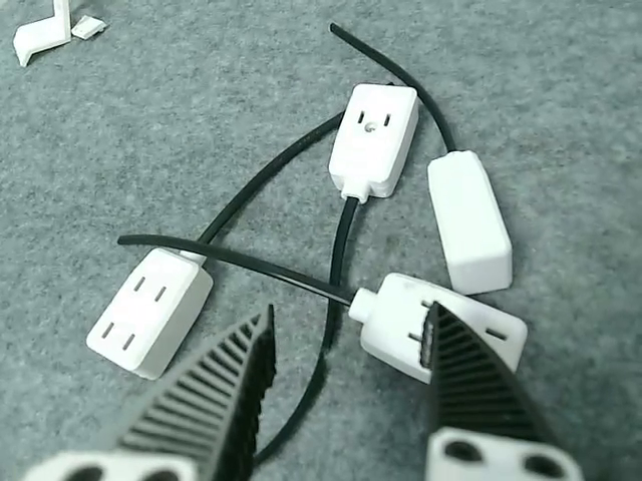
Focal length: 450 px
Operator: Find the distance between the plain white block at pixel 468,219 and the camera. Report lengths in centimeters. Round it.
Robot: 16 centimeters
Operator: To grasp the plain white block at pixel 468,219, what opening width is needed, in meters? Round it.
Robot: 0.02 meters
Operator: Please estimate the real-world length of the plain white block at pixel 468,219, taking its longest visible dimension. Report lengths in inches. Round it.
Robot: 2 inches
